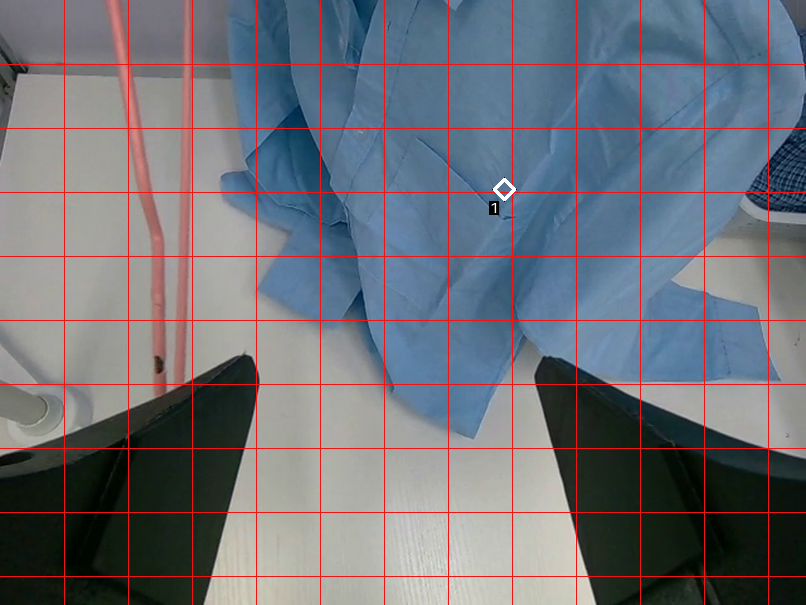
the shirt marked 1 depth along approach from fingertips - 8.0 in.
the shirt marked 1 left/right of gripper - Right.
